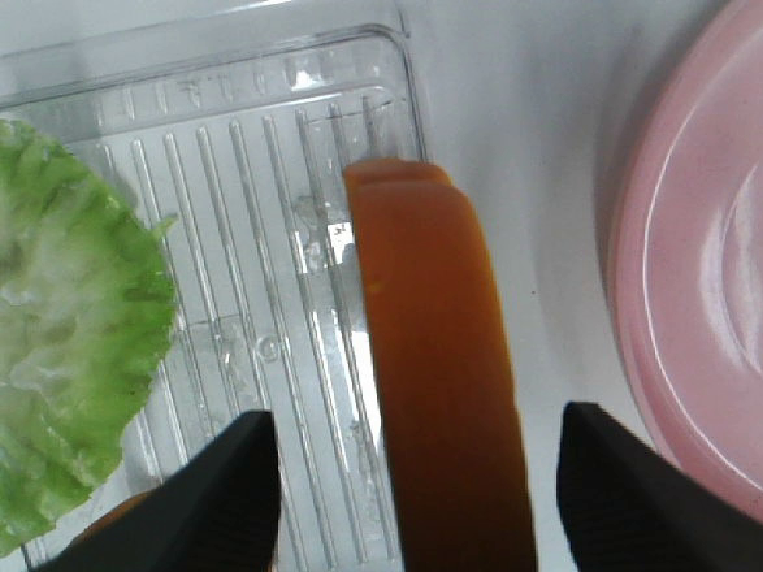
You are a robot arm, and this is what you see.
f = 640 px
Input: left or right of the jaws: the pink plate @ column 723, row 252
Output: right
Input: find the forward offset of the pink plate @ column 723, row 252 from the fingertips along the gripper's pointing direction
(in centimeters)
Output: 9.7 cm
